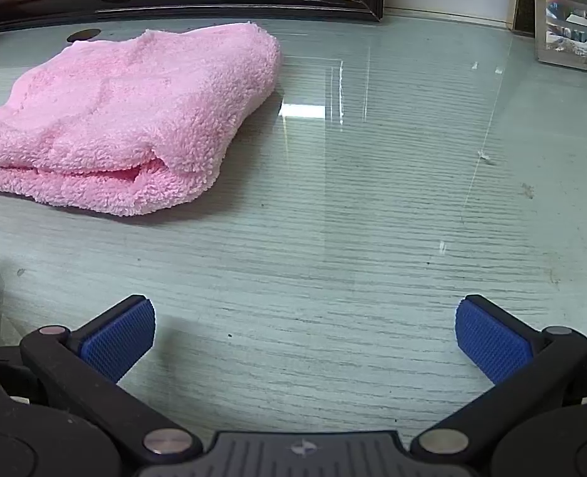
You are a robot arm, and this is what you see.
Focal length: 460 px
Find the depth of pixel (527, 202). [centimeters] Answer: 20.7 centimeters
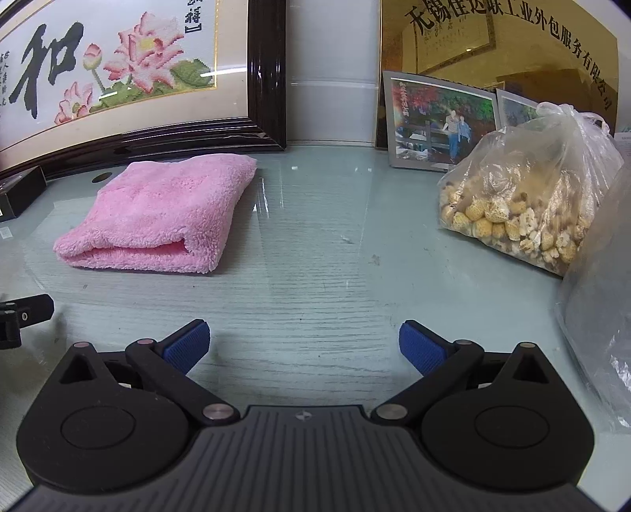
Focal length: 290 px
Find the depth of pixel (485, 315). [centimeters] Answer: 16.8 centimeters
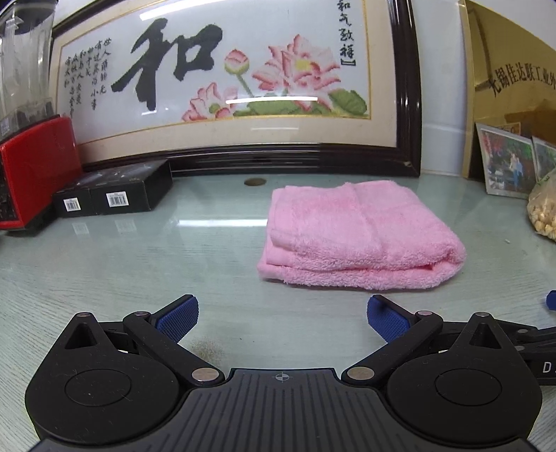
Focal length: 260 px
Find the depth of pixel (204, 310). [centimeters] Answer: 18.9 centimeters
